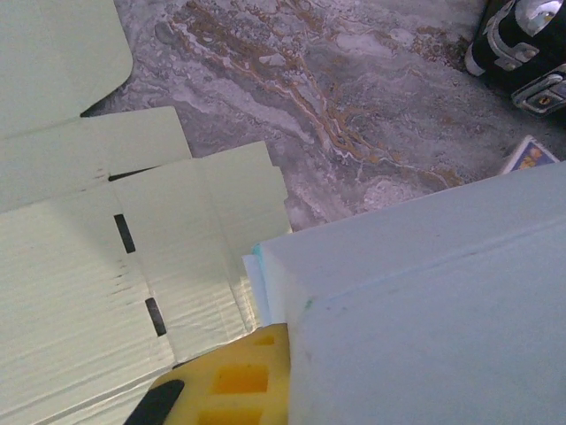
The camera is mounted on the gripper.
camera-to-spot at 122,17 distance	20.3 cm
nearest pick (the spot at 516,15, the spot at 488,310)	the spot at 488,310
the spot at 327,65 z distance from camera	22.3 cm
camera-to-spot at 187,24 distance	21.0 cm
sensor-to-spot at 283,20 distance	22.2 cm
